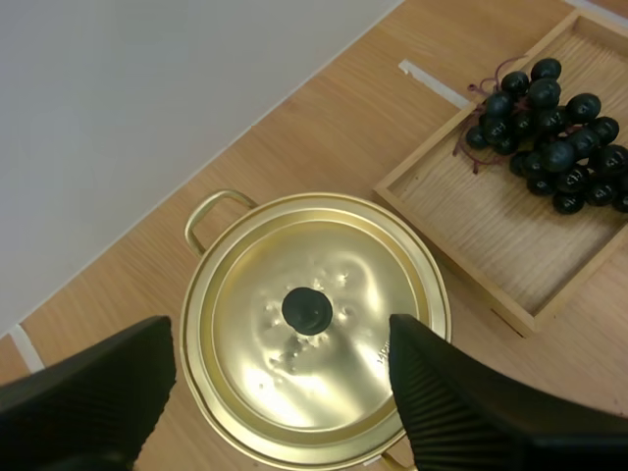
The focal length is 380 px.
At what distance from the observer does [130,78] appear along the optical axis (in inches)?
10.67

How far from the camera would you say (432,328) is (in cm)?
22.7

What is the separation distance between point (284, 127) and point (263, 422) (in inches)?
10.66

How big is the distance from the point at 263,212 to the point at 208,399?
0.126m

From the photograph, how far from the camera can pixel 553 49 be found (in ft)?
1.154

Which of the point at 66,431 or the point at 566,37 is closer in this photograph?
the point at 66,431

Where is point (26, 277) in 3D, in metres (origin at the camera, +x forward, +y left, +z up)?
(0.326, 0.254, -0.037)

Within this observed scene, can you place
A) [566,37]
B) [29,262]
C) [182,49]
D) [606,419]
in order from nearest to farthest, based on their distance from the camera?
[606,419] → [182,49] → [29,262] → [566,37]

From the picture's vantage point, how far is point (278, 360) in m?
0.233

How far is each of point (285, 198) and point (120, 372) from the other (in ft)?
0.631

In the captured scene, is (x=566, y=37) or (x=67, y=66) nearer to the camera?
(x=67, y=66)

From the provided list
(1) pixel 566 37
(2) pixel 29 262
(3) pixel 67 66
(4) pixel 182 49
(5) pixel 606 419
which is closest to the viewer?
(5) pixel 606 419

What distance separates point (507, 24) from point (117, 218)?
0.428 metres

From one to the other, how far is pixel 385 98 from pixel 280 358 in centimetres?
26.9

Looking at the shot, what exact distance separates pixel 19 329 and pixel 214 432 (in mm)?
217

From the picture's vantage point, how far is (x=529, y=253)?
29.3 centimetres

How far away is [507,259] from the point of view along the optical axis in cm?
29.5

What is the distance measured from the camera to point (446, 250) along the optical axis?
0.290 meters

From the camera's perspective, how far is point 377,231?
0.255 metres

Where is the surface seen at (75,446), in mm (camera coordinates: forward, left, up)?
(72, 47, -40)

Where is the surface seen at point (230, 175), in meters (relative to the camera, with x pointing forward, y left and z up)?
(0.375, 0.089, 0.058)

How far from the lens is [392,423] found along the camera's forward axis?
20.9 cm

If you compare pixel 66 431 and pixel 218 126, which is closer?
pixel 66 431
